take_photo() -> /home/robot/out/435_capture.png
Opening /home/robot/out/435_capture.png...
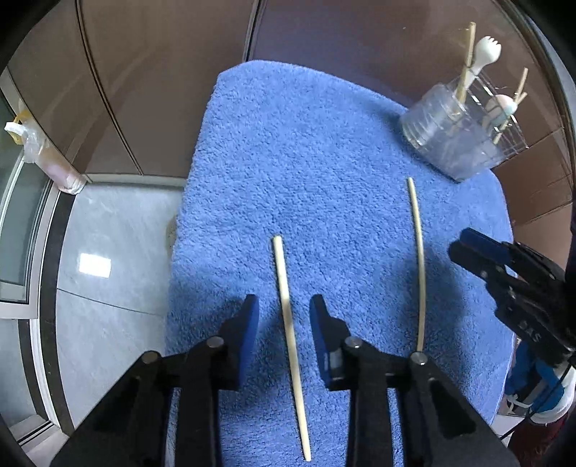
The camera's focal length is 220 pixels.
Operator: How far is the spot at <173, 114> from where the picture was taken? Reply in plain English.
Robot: I'd say 30.2 centimetres.
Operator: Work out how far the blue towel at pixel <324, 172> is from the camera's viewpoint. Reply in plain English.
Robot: 18.0 centimetres from the camera.
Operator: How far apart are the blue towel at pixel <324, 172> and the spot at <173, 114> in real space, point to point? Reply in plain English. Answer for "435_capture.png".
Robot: Looks like 30.5 centimetres.
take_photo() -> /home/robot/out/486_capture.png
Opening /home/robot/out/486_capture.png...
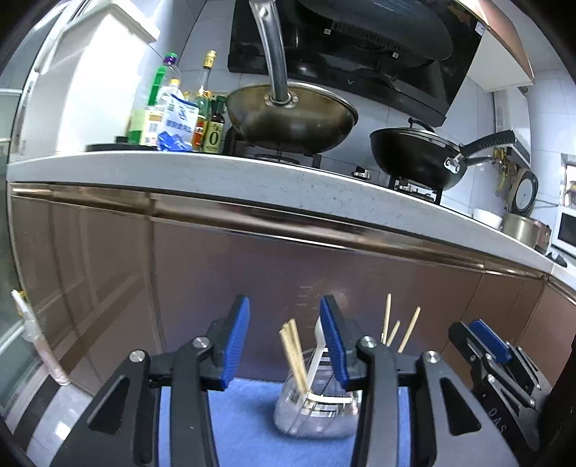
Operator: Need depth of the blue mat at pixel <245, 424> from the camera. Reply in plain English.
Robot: That's 23.5 centimetres.
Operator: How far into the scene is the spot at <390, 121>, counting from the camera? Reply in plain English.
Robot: It's 71.3 centimetres away.
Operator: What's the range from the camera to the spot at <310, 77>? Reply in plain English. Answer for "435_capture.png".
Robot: About 21.2 centimetres from the camera.
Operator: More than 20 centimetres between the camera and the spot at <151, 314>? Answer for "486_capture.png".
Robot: yes
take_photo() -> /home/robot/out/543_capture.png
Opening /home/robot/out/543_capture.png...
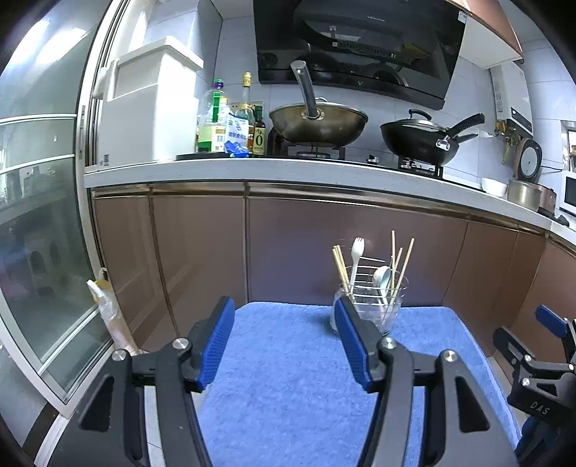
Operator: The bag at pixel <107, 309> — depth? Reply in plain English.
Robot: Depth: 60.7 centimetres.
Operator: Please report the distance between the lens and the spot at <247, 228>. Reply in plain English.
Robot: About 47.6 centimetres from the camera.
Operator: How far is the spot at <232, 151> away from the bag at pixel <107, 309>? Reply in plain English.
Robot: It's about 74.5 centimetres.
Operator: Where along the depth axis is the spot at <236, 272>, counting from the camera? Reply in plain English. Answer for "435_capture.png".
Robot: I'd estimate 14.4 centimetres.
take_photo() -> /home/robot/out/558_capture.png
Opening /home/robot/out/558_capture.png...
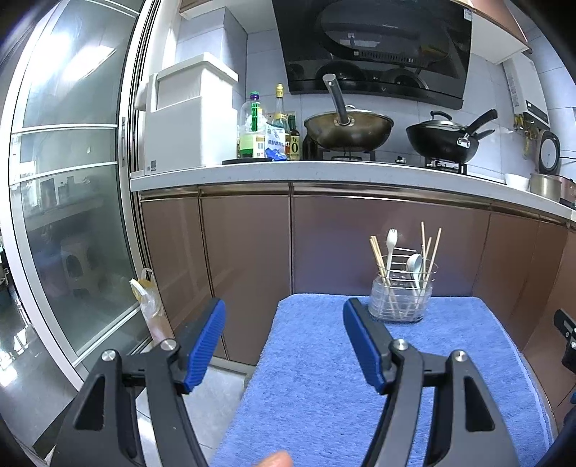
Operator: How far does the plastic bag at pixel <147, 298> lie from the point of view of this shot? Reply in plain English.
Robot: Somewhere near 74.5 centimetres.
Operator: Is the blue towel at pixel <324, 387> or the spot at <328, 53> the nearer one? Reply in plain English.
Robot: The blue towel at pixel <324, 387> is nearer the lens.
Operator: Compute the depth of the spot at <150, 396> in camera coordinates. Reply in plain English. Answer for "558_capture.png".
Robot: The camera is 4.8 centimetres from the spot at <150, 396>.
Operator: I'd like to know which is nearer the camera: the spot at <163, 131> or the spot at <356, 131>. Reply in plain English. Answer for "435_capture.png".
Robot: The spot at <356, 131> is nearer the lens.
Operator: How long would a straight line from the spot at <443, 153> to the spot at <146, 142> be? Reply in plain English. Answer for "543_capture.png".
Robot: Estimated: 86.5 centimetres.
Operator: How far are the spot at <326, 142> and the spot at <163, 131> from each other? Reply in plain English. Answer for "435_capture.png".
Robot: Around 33.5 centimetres.
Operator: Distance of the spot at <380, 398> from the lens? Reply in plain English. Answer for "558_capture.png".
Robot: I'd estimate 25.9 centimetres.
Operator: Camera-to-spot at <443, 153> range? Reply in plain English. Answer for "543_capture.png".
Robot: About 54.6 centimetres from the camera.
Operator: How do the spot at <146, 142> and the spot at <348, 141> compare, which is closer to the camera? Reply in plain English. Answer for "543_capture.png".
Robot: The spot at <146, 142> is closer to the camera.
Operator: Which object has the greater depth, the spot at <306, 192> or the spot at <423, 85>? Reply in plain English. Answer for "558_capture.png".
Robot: The spot at <423, 85> is farther.
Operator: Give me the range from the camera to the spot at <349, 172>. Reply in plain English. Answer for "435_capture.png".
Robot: The spot at <349, 172> sits about 18.7 centimetres away.
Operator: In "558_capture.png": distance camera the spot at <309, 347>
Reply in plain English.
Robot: Somewhere near 39.3 centimetres.
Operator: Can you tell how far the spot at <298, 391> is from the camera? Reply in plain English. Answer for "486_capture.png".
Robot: It's 21.8 centimetres away.
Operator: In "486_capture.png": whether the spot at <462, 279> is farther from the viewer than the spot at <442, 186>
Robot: no
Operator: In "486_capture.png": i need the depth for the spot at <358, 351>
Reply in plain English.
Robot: Somewhere near 7.8 centimetres.
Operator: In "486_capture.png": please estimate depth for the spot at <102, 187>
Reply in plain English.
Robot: Close to 21.8 centimetres.
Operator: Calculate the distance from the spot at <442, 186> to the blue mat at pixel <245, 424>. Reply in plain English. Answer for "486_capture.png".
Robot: About 68.2 centimetres apart.
